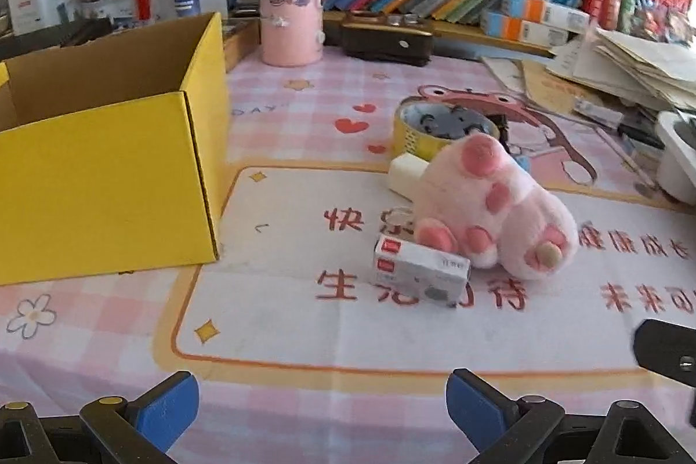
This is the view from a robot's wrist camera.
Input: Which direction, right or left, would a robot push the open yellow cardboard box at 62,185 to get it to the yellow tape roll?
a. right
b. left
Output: a
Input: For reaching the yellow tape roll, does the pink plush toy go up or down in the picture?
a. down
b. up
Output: b
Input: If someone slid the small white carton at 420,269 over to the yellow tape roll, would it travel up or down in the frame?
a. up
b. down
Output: a
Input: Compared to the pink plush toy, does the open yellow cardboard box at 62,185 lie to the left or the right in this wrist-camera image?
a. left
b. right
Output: a
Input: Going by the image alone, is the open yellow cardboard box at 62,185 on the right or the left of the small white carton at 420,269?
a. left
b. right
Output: a
